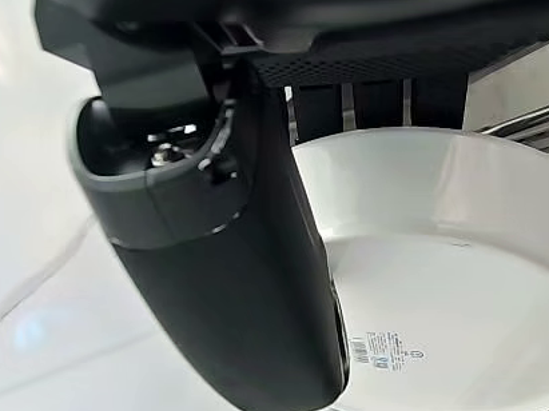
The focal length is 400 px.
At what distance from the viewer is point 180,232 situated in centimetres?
5.7

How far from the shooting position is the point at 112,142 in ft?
0.19

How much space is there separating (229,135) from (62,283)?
36.9 cm

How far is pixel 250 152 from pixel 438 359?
5.11 inches

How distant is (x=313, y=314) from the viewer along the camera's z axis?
72 mm

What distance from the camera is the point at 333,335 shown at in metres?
0.08

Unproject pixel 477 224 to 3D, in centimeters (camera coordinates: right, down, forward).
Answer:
(5.3, 0.5, 10.0)

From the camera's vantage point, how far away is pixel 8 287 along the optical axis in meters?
0.36

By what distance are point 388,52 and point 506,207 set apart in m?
0.06

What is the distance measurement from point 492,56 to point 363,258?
0.06 m

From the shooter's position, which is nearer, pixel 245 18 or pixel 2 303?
pixel 245 18

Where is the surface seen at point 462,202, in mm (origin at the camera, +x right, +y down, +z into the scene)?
(50, -1, 102)

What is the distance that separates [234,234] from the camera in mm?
58

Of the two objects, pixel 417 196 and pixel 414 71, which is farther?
pixel 417 196

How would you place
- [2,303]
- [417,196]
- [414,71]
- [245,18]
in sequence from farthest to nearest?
[2,303]
[417,196]
[414,71]
[245,18]

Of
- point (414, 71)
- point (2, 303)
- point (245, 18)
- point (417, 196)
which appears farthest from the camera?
point (2, 303)

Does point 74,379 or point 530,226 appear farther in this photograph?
point 74,379

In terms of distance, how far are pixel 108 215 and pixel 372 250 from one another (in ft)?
0.24

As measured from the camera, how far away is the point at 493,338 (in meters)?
0.13

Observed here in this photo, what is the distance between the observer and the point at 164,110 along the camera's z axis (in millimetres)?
56

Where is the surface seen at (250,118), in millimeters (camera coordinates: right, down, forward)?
(-3, -13, 58)

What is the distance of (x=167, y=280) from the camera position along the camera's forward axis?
0.203 feet

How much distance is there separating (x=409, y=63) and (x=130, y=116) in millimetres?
56
